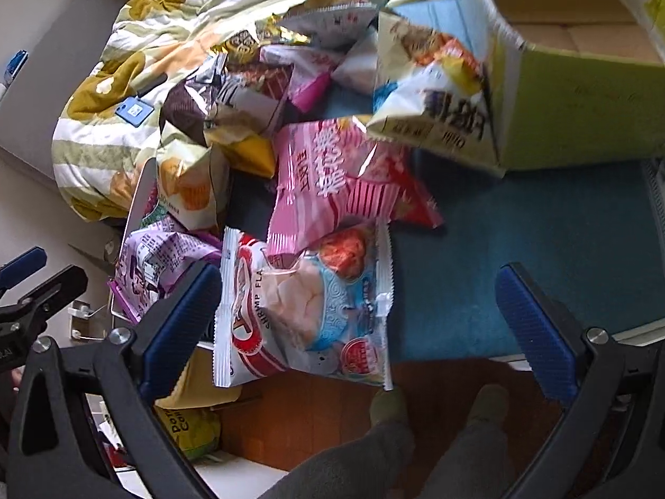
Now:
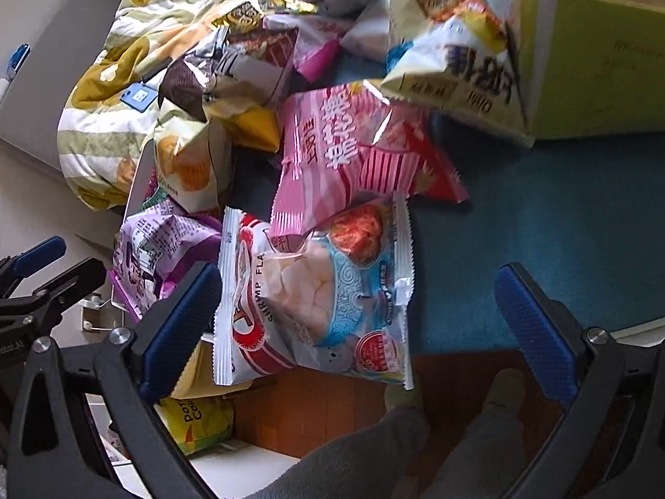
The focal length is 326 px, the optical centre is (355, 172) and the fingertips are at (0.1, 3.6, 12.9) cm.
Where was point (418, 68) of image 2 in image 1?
[399, 111]
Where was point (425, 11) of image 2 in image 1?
[409, 54]
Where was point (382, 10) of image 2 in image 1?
[371, 45]
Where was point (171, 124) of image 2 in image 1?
[172, 147]
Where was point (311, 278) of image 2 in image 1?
[303, 291]
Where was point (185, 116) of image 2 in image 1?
[186, 140]
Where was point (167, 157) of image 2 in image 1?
[170, 178]
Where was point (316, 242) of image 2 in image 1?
[308, 260]
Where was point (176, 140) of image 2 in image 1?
[179, 163]
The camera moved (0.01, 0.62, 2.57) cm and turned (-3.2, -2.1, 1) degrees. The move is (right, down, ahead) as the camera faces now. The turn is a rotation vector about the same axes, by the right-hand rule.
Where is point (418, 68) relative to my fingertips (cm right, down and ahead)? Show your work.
Same point in image 1: (399, 111)
Lens distortion: too large to triangulate
Estimated depth ~ 15.1 cm
Right of the camera ~ 3.1 cm
Down from the camera ~ -5.1 cm
Offset = (right, down, depth) - fingertips = (3.1, -5.1, 15.1) - (0.1, 3.6, 12.9) = (3.0, -8.7, 2.2) cm
Is that point where the fingertips would close? no
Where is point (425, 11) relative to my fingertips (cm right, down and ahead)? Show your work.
Same point in image 1: (409, 54)
Lens distortion: too large to triangulate
Estimated depth ~ 18.9 cm
Right of the camera ~ 4.6 cm
Down from the camera ~ -10.4 cm
Offset = (right, down, depth) - fingertips = (4.6, -10.4, 18.9) - (0.1, 3.6, 12.9) = (4.5, -14.0, 6.0) cm
Is that point where the fingertips would close? no
